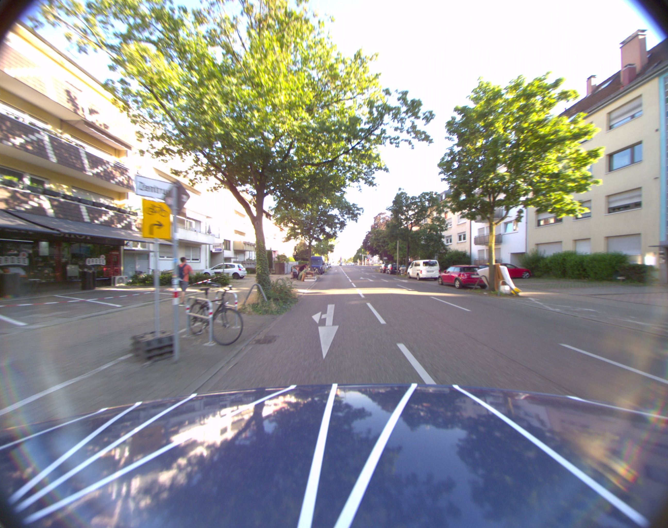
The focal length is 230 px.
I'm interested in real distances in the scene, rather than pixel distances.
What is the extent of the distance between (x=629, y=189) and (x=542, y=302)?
481 inches

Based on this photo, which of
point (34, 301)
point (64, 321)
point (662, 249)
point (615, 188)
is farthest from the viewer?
point (615, 188)

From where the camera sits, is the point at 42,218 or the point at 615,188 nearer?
the point at 42,218

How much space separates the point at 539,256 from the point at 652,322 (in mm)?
16448

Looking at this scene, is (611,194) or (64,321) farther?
(611,194)

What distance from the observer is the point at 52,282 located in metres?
11.5

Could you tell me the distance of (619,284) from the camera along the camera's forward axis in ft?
46.2

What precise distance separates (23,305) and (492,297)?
19.0m

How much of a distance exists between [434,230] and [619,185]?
11382mm

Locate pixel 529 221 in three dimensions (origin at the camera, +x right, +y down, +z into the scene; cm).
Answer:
(1827, -421, 2209)

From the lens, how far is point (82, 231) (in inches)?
406

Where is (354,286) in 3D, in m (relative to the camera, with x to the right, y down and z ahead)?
(1.30, 1.33, 15.79)

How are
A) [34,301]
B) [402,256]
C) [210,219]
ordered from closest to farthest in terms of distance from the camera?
[34,301]
[210,219]
[402,256]

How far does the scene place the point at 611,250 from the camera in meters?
15.6

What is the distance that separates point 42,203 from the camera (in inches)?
396

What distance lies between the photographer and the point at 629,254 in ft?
48.0

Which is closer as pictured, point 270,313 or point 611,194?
point 270,313

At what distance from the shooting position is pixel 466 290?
13754 millimetres

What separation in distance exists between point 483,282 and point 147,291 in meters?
18.9

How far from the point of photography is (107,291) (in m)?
12.8

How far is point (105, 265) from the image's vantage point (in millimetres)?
14216

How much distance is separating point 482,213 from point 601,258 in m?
9.79

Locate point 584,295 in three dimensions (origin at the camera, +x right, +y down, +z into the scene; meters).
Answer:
(11.95, 1.38, 11.24)
